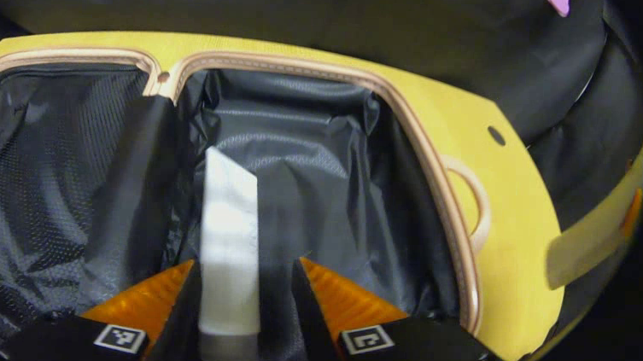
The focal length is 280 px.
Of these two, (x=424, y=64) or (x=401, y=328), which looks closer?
(x=401, y=328)

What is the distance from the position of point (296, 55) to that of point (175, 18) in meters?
0.188

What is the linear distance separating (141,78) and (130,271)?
0.176 meters

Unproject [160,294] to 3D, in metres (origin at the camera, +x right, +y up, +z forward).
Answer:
(-0.067, -0.061, 0.096)

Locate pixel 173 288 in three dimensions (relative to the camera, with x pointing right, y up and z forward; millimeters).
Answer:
(-65, -61, 105)

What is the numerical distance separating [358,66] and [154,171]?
368 mm

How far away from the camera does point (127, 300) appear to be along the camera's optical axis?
0.082 metres

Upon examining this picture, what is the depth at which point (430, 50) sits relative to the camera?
40.2 cm

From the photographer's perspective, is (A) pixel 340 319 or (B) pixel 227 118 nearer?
(A) pixel 340 319

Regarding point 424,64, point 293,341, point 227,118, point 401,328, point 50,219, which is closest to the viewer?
point 401,328

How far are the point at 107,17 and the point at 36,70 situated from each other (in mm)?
173

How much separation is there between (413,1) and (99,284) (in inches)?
19.11

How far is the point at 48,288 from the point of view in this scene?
0.282 feet

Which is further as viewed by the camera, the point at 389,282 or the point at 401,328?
the point at 389,282

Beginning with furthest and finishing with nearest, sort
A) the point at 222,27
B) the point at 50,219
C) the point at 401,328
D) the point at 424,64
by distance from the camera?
the point at 424,64 > the point at 222,27 > the point at 50,219 > the point at 401,328

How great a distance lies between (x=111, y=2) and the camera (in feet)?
0.668

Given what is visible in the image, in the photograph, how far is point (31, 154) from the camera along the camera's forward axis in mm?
110

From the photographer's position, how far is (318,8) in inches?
12.00

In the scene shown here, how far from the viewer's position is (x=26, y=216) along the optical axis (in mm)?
94

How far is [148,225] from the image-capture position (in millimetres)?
127

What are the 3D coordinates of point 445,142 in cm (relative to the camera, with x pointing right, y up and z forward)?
(19.1, 5.7, 37.9)

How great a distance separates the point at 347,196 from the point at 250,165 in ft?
0.298

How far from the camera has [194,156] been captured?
0.654 feet
